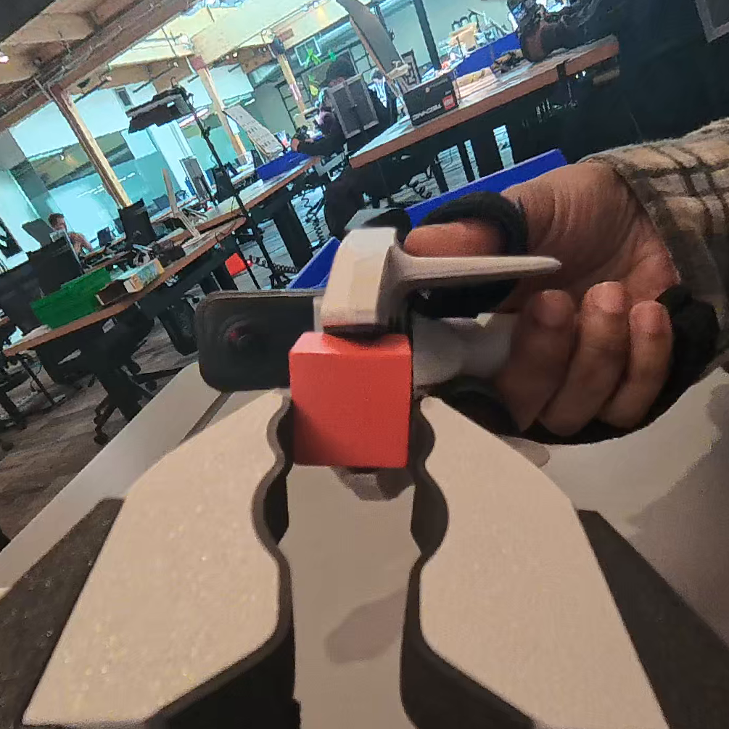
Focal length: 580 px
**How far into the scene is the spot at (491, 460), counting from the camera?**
The estimated depth of the spot at (491, 460) from the camera is 0.103 metres.

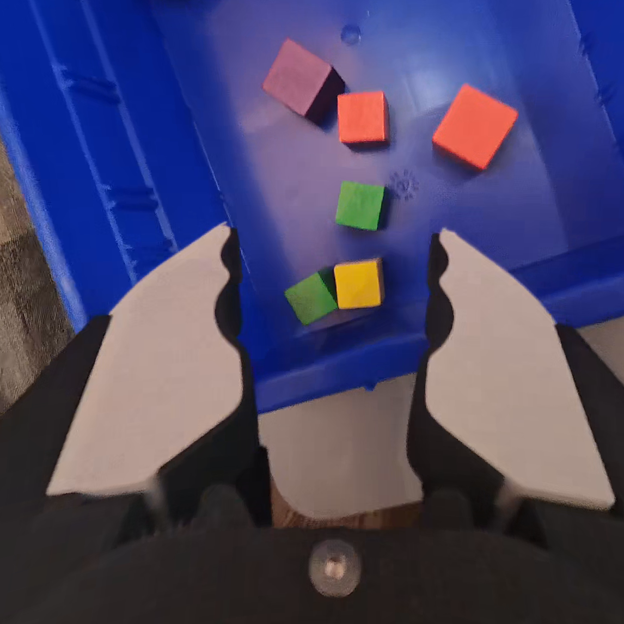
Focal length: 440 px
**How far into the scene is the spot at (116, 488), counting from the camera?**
The estimated depth of the spot at (116, 488) from the camera is 0.065 metres.

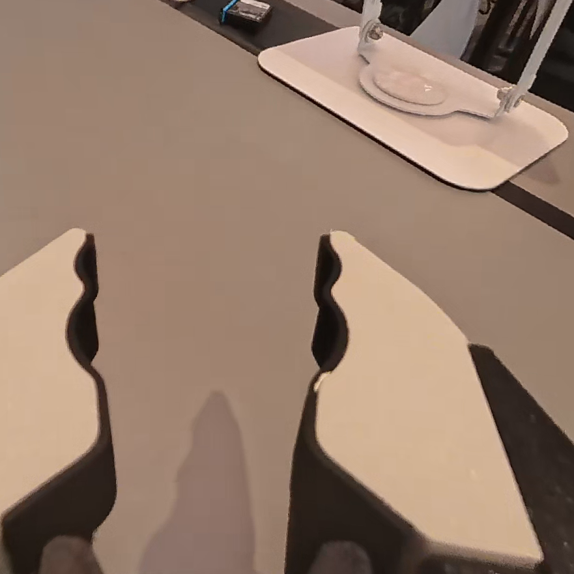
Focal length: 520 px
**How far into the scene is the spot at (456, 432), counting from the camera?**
The estimated depth of the spot at (456, 432) from the camera is 0.080 metres.

